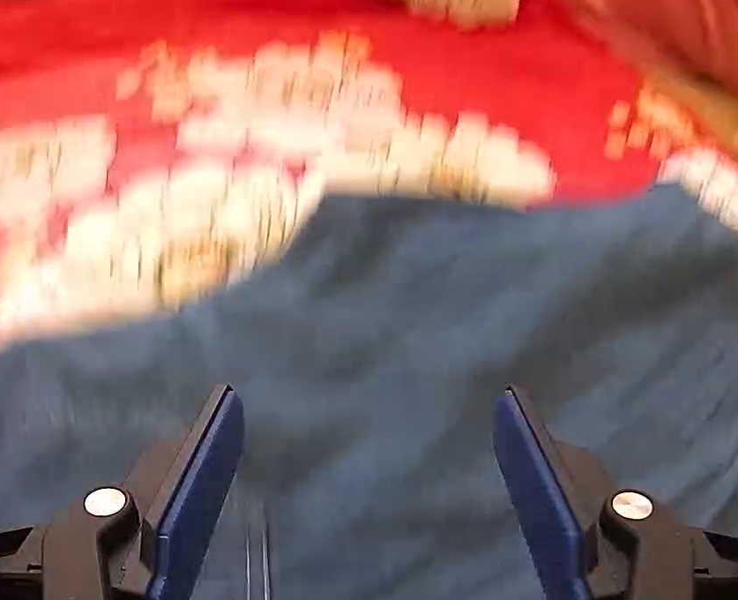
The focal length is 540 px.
Q: How far are the point at (515,417) and the blue pants near (364,409) from each other (metres)? Answer in a sentence.
A: Taking depth into account, the point at (515,417) and the blue pants near (364,409) are 0.093 metres apart.
Q: In terms of distance from the camera, does the point at (118,8) exceed the blue pants near (364,409)?
A: yes
Q: The point at (724,490) vs the point at (24,155): is the first one nearer the camera?
A: yes
Q: Identify whichever of the point at (226,82) and the point at (421,14) lies farther from the camera. Answer in a sentence.
A: Between the point at (421,14) and the point at (226,82), the one that lies farther from the camera is the point at (421,14).
Q: Is the point at (515,417) further away from the camera than the point at (119,149)?
A: no
Q: Give the 3D distance separating the point at (119,149) and the point at (118,8). Give it in metres. Answer in a sentence.
A: The direct distance between the point at (119,149) and the point at (118,8) works out to 0.238 metres.
Q: How much distance lies between the point at (226,82) and the point at (724,490), point to point (metres)? Answer in a sentence.
A: The distance from the point at (226,82) to the point at (724,490) is 0.404 metres.
